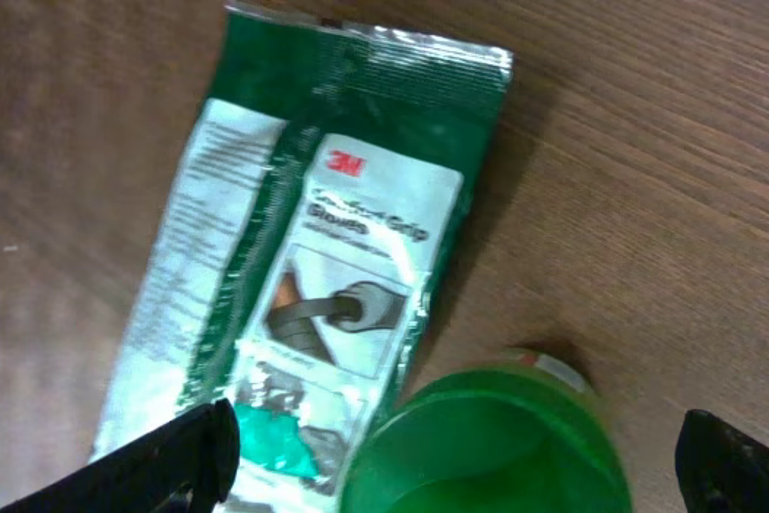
**How far are you from the packet seen at (319,202)? Measure from the fingertips. Give it in centimetres. Answer in JSON.**
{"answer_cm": 12.4}

